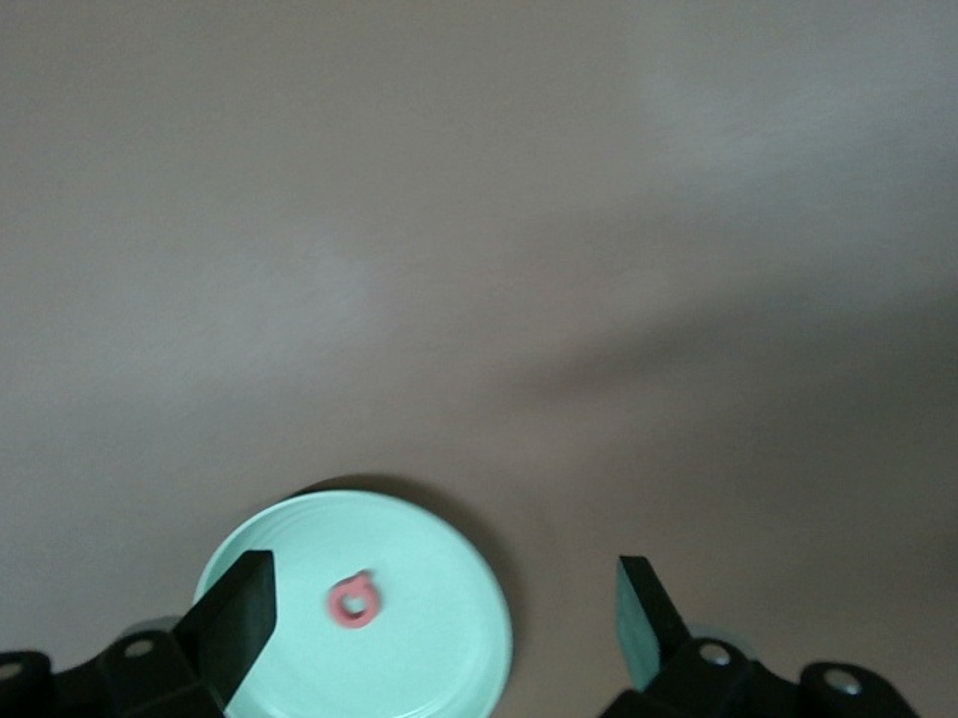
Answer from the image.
Operator: By how much should the gripper move forward to bring its tips level with the red letter located at (355,603)?
a) 20.6 cm
b) 14.4 cm
Robot: a) 20.6 cm
Operator: The gripper must shift which way to line up with the red letter located at (355,603), left or right?
a) right
b) left
Robot: b) left
Operator: fingertips to the mint green plate located at (451,600) under 30 cm?
a) Yes
b) No
Robot: a) Yes
Operator: In its own camera frame, must the tool tip rise or drop to point straight at the red letter located at (355,603)?
a) up
b) down
Robot: b) down
